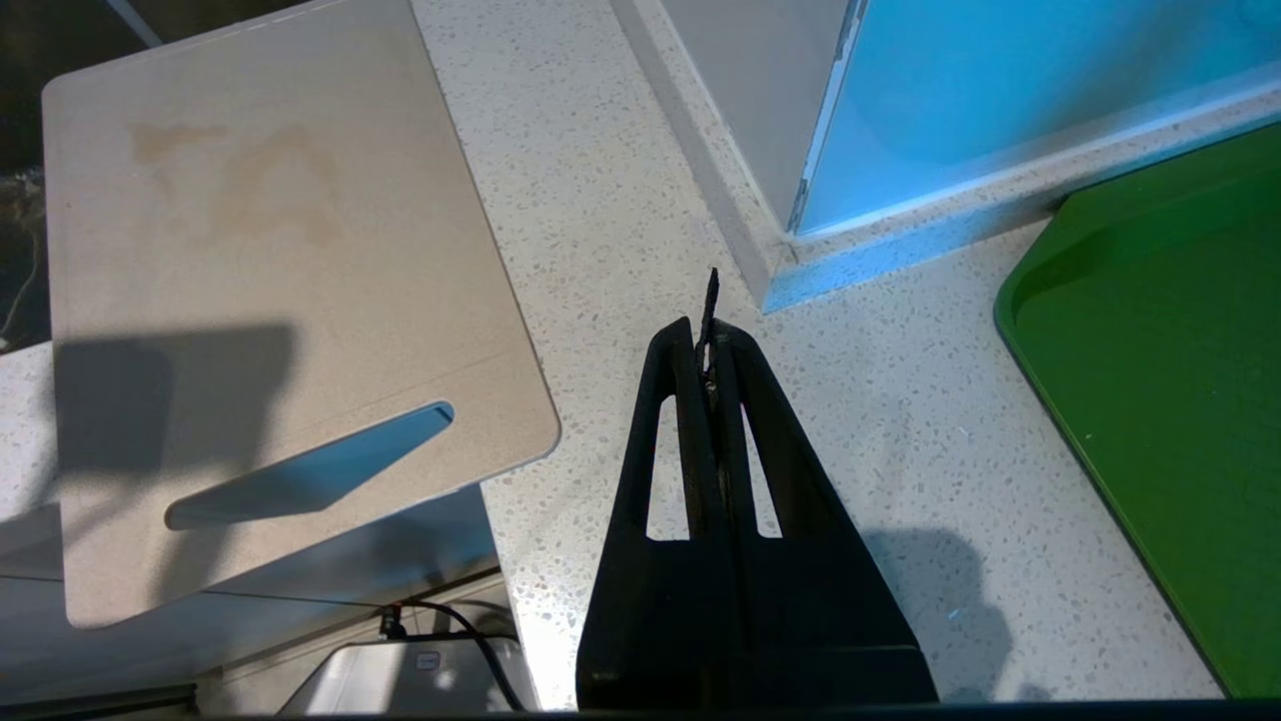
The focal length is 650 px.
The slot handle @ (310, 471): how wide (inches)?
about 1.2in
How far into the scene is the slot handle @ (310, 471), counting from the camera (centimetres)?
about 33.3cm
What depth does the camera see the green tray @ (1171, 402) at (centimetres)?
about 33.1cm
